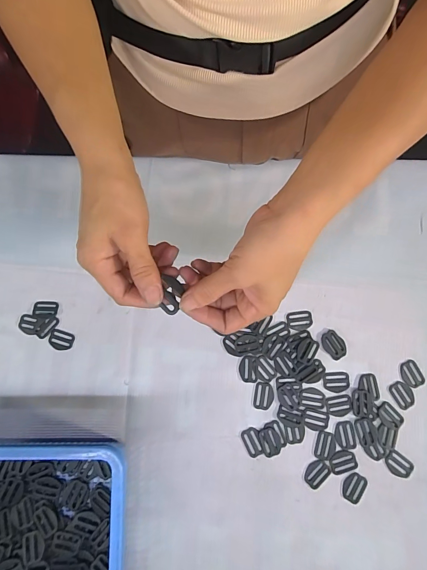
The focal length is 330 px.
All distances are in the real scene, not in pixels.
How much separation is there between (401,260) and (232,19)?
350 mm

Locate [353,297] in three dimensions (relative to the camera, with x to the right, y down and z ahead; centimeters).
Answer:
(18.5, 1.6, 42.7)

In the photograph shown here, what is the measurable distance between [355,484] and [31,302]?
465mm

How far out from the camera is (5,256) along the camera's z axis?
1.486 ft

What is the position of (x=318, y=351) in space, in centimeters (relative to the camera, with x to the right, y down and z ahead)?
(13.4, 8.4, 41.4)

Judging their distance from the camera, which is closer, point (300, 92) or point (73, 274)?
point (300, 92)

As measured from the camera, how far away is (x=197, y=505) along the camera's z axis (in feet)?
1.308

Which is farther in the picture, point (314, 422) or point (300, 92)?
point (314, 422)

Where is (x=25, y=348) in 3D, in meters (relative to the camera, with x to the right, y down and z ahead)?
(-0.245, 0.082, 0.431)

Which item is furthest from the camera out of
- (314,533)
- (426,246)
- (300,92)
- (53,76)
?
(426,246)

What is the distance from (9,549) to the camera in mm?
386

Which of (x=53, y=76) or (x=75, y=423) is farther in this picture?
(x=75, y=423)

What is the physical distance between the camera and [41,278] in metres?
0.443

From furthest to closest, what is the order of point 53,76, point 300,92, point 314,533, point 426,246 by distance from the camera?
point 426,246
point 314,533
point 300,92
point 53,76

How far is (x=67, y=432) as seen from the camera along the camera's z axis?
1.355 feet

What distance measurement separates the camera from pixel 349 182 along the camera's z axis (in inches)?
8.71

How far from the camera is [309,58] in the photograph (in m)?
0.276

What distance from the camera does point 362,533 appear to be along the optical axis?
38.9cm

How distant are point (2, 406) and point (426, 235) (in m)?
0.595

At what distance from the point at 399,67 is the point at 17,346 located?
0.497 metres

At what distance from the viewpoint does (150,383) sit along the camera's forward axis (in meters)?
0.421

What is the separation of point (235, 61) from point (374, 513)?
0.503m

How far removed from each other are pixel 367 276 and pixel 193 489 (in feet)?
1.134
